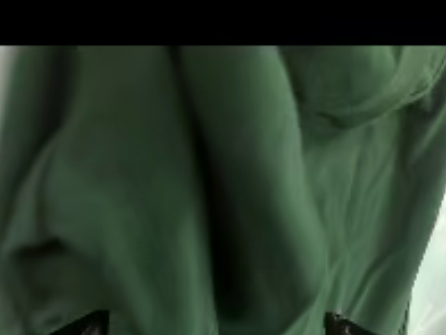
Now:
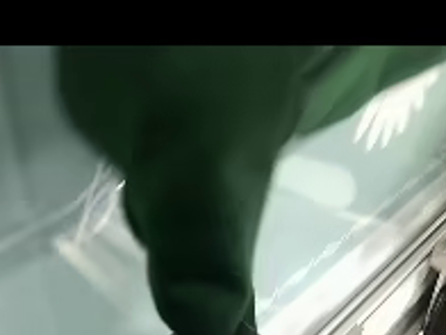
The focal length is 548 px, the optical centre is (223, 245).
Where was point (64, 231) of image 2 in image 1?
out of view
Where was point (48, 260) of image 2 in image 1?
out of view
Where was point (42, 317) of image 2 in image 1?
out of view
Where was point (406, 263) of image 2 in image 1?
out of view
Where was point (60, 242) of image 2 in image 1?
out of view
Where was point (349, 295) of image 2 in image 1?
out of view
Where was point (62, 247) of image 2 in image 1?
out of view
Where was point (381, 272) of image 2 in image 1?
out of view
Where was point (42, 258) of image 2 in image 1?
out of view
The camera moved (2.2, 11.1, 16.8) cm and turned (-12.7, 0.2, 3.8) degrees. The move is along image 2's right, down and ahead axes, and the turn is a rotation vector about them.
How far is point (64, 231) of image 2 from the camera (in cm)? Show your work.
In image 1: out of view, so can't triangulate
Estimated depth ≈ 18.2 cm
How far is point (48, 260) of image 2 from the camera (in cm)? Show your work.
In image 1: out of view, so can't triangulate
Estimated depth ≈ 18.2 cm
